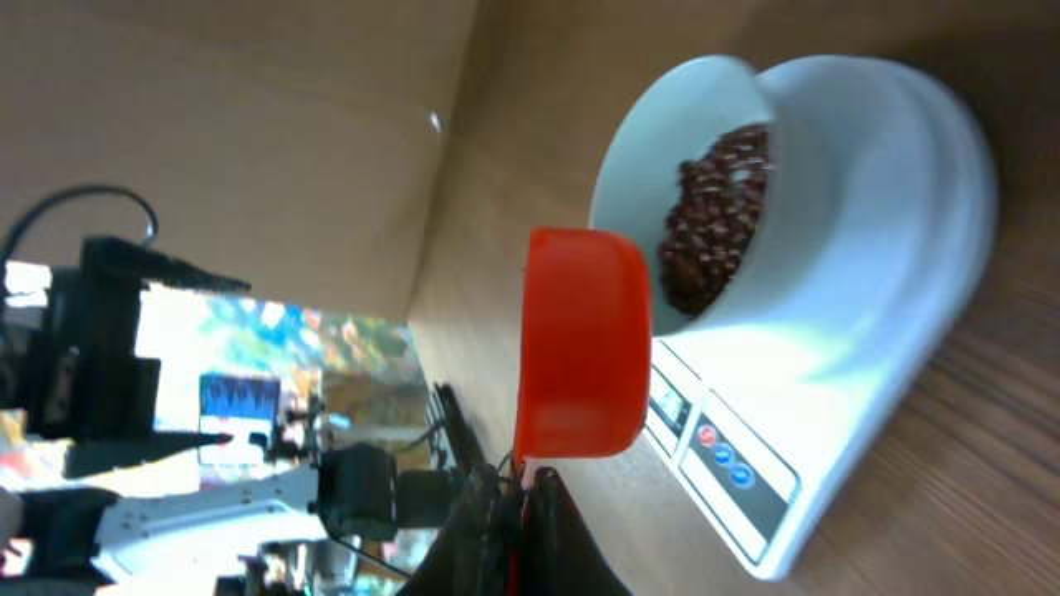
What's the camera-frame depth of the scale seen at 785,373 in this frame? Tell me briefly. About 232 mm from the camera.
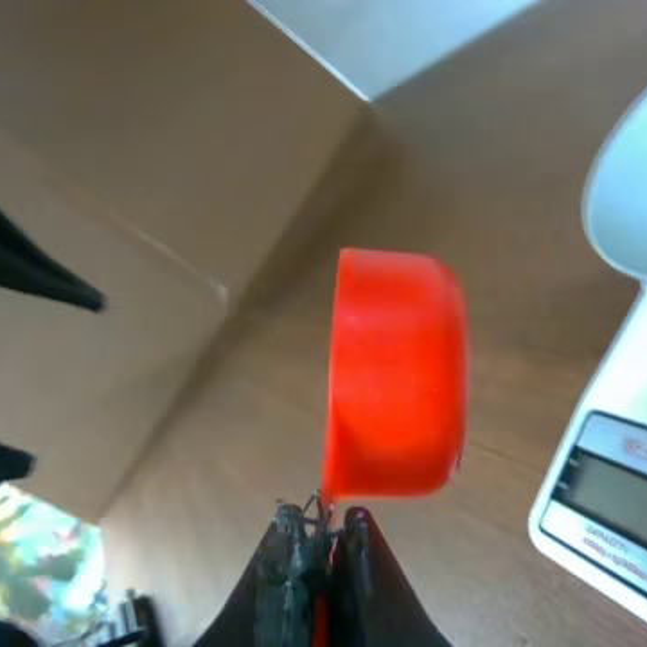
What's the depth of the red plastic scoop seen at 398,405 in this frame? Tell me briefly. About 91 mm from the camera.
